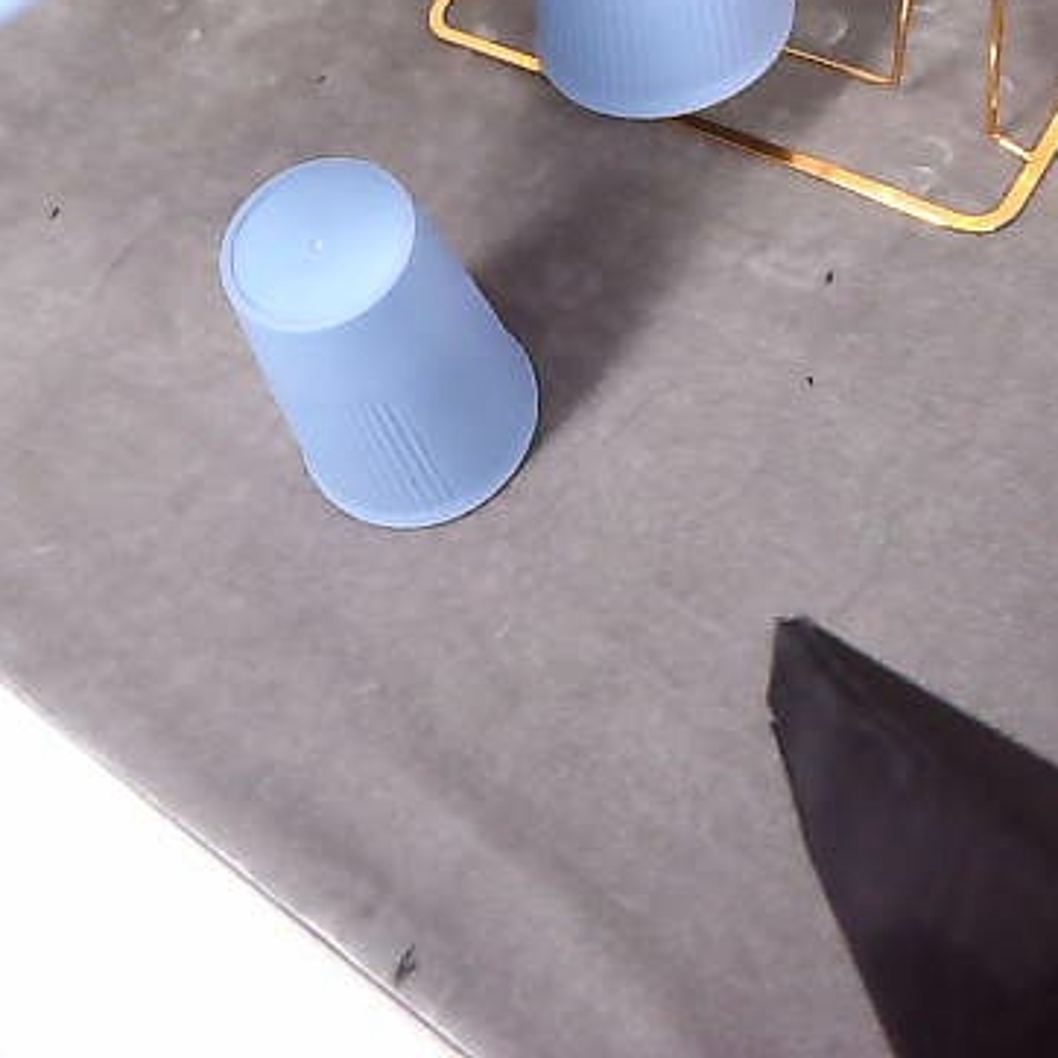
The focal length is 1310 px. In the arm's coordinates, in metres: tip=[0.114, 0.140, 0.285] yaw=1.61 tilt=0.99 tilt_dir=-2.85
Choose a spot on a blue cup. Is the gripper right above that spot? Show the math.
Blue cup: pixel (401, 387)
Spot straight below the gripper: (718, 1012)
Gap right in the image: about -0.055 m
Gap up in the image: about 0.149 m
Image right, in the arm's axes = (cos(yaw), sin(yaw)) = (cos(1.61), sin(1.61)) = (-0.039, 0.999)
Image up, in the arm's axes = (-sin(yaw), cos(yaw)) = (-0.999, -0.039)
Move = gap right * image right + gap up * image up = -0.055 * (-0.039, 0.999) + 0.149 * (-0.999, -0.039) = (-0.147, -0.061) m
New position = tip + move = (0.114, 0.140) + (-0.147, -0.061) = (-0.033, 0.079) m
Distance to move = sqrt((-0.147)^2 + (-0.061)^2) = 0.159 m
Lined up (within 0.02 m)? 0.159 >= 0.02, so no
